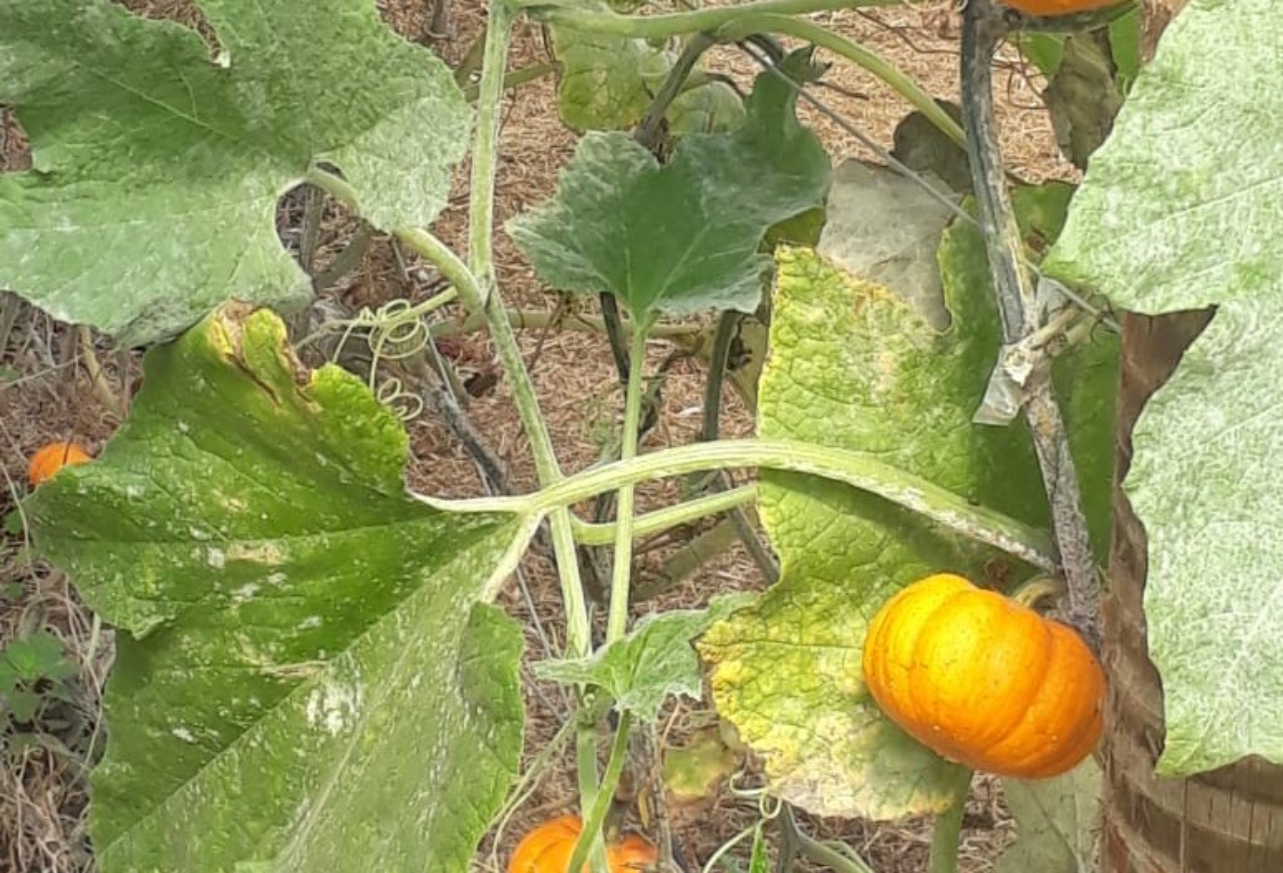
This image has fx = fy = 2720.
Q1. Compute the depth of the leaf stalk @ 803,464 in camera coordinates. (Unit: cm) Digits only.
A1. 93.7

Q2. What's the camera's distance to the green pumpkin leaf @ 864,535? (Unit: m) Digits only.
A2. 0.959

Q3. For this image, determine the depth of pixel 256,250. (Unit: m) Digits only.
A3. 0.965

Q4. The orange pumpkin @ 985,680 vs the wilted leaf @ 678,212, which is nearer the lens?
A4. orange pumpkin

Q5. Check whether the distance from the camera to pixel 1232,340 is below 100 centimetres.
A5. Yes

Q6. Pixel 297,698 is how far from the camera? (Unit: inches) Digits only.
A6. 38.9

